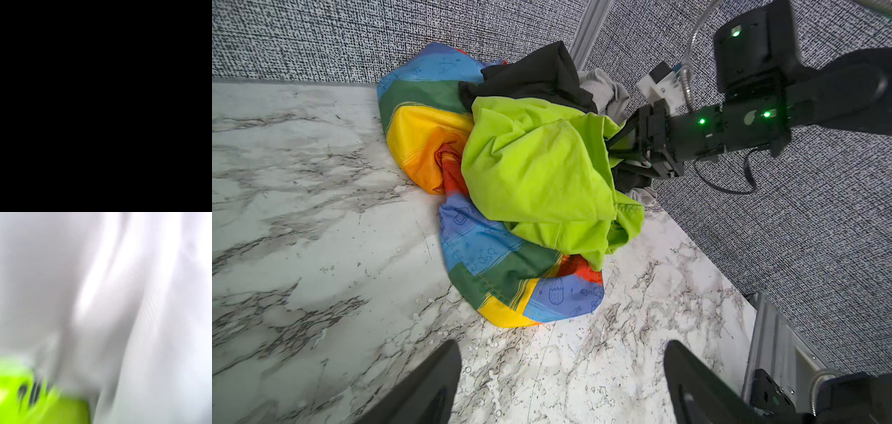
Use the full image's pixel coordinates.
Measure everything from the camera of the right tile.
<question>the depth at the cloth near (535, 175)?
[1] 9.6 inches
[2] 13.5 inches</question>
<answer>[1] 9.6 inches</answer>
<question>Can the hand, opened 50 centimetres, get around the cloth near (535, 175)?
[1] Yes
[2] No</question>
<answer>[1] Yes</answer>
